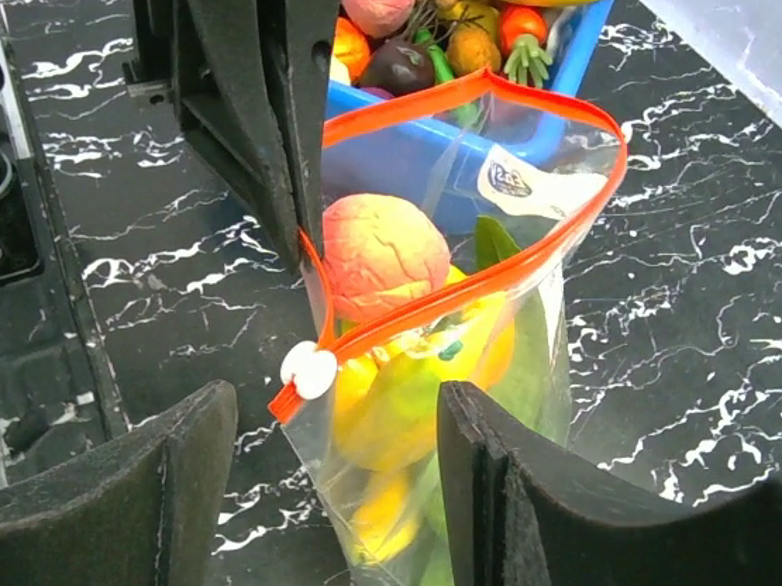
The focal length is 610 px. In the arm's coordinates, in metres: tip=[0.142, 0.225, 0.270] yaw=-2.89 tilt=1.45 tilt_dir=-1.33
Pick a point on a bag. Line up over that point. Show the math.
Bag: at (419, 230)
Going straight down, the gripper lands at: (313, 583)
Gap right in the image ≈ 0.041 m
Gap up in the image ≈ 0.122 m
Image right, in the arm's axes = (cos(yaw), sin(yaw)) = (cos(-2.89), sin(-2.89)) = (-0.969, -0.249)
Image up, in the arm's axes = (-sin(yaw), cos(yaw)) = (0.249, -0.969)
Move = gap right * image right + gap up * image up = 0.041 * (-0.969, -0.249) + 0.122 * (0.249, -0.969) = (-0.009, -0.128) m
Goal = tip + move = (0.142, 0.225) + (-0.009, -0.128) = (0.133, 0.097) m
Length of the move = sqrt((-0.009)^2 + (-0.128)^2) = 0.128 m
Lined up before moving (within 0.02 m)? 0.128 >= 0.02, so no
